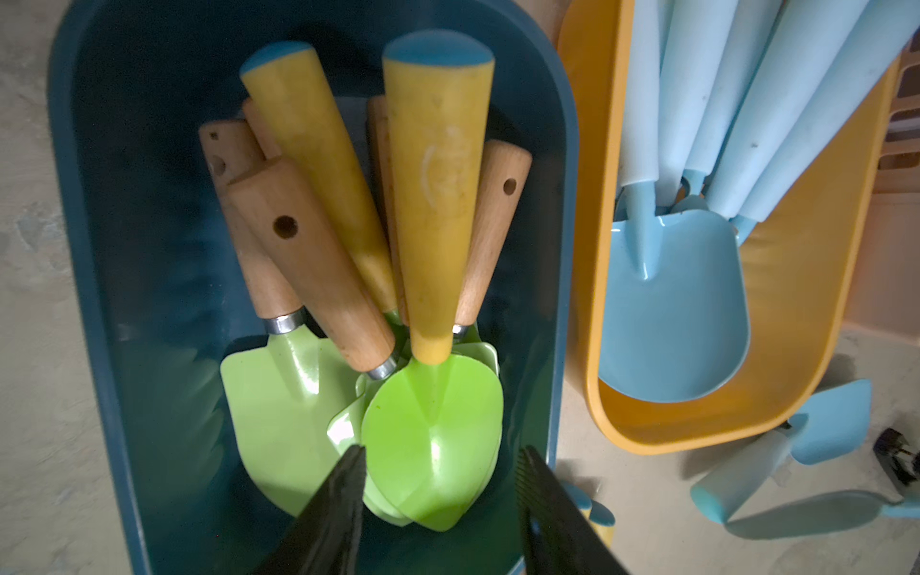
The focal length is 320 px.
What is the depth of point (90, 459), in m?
0.16
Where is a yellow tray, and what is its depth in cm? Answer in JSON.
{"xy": [800, 248], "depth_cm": 19.0}
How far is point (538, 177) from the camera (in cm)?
13.6
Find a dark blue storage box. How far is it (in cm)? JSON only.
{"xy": [145, 61], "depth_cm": 10.2}
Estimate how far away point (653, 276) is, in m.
0.16
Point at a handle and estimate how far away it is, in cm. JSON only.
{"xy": [276, 202], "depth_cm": 9.3}
